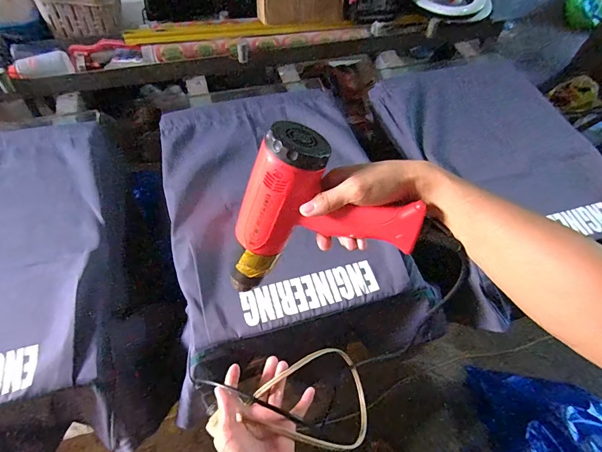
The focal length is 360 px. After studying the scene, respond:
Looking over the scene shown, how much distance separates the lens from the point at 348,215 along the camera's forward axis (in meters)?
0.382

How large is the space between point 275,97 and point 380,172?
639mm

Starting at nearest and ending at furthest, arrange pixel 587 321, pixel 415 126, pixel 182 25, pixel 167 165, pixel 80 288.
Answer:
1. pixel 587 321
2. pixel 80 288
3. pixel 167 165
4. pixel 415 126
5. pixel 182 25

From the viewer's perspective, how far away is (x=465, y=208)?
1.148 feet

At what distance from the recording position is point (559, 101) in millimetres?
2171

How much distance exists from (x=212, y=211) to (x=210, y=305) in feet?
0.620

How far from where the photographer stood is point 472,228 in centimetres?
35.0

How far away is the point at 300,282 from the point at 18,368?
44.7cm

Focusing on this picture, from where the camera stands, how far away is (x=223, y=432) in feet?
1.383

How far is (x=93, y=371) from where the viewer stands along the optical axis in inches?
21.43

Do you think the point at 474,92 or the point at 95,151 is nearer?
the point at 95,151

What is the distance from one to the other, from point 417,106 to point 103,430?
36.71 inches

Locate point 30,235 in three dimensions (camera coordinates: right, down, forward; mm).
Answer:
(-512, 18, 681)

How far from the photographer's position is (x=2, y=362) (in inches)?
21.41

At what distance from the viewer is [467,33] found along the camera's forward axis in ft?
3.696

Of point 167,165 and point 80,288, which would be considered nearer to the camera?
point 80,288

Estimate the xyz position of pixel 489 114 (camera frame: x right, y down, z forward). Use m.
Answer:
(0.473, -0.279, 0.902)

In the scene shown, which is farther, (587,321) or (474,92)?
(474,92)

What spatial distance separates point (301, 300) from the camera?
2.017ft

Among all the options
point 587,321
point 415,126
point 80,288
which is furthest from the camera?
point 415,126

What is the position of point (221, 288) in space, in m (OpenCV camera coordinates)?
(-0.136, 0.107, 0.614)

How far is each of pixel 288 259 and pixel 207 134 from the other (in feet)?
1.236

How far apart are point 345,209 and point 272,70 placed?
0.759 metres
